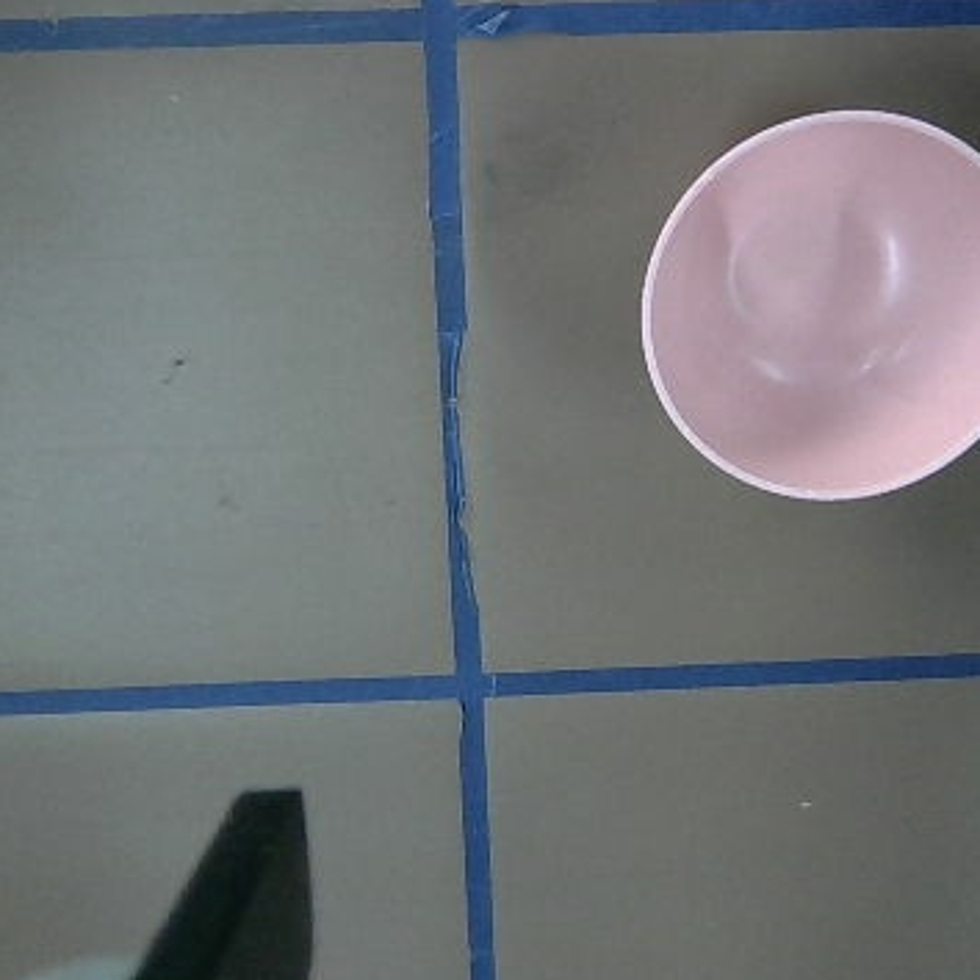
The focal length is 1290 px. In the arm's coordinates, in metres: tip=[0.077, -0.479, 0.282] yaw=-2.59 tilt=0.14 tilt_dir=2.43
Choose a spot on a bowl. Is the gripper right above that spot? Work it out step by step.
Bowl: pixel (845, 289)
Going straight down, the gripper lands at: (601, 328)
Offset right in the picture: about 0.081 m
Offset up in the picture: about 0.012 m
Picture right, in the arm's axes = (cos(yaw), sin(yaw)) = (cos(-2.59), sin(-2.59)) = (-0.852, -0.524)
Picture up, in the arm's axes = (-sin(yaw), cos(yaw)) = (0.524, -0.852)
Move = offset right * picture right + offset up * picture up = 0.081 * (-0.852, -0.524) + 0.012 * (0.524, -0.852) = (-0.063, -0.053) m
New position = tip + move = (0.077, -0.479) + (-0.063, -0.053) = (0.014, -0.532) m
Length of the move = sqrt((-0.063)^2 + (-0.053)^2) = 0.082 m
Lined up (within 0.02 m)? 0.082 >= 0.02, so no
